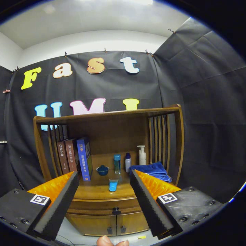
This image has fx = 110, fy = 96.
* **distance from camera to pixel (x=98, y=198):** 34.5 cm
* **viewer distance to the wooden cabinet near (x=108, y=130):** 69.4 cm
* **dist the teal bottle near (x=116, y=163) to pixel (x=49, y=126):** 41.6 cm
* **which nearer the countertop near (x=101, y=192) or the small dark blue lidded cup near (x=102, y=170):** the countertop
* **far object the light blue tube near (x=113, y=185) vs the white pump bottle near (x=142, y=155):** the white pump bottle
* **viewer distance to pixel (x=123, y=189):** 41.6 cm
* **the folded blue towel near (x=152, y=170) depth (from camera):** 47.1 cm
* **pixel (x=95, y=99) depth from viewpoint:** 103.4 cm
